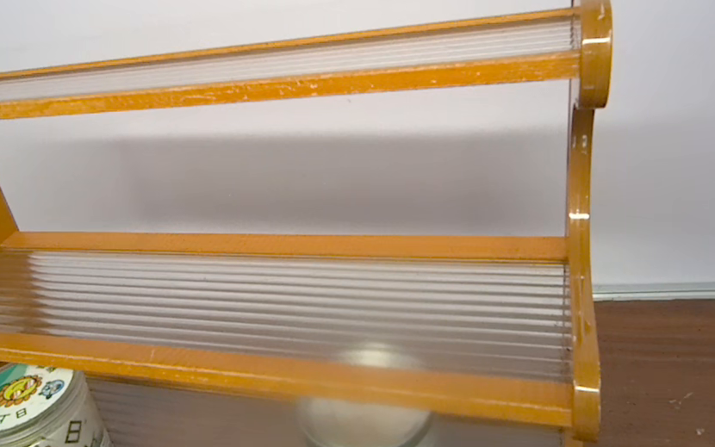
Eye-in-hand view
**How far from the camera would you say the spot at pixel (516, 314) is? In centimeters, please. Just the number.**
32.8

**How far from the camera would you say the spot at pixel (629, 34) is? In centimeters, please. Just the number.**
49.6

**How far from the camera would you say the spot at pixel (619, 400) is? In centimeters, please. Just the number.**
47.5

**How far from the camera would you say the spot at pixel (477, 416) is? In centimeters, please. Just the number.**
27.5

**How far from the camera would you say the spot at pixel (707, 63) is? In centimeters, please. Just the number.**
49.8

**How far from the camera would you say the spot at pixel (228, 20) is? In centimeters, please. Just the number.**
53.8

